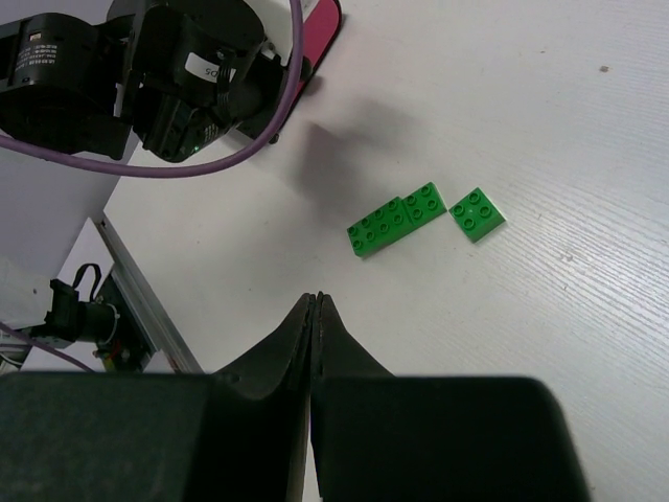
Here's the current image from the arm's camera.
(1) Estimate the width of the small green brick at (475, 213): is it below 7 cm? Yes or no?
Solution: Yes.
(2) Looking at this image, is the long green lego at (400, 217) too wide for a gripper whose fingers open to 6.2 cm? Yes or no?
Solution: No.
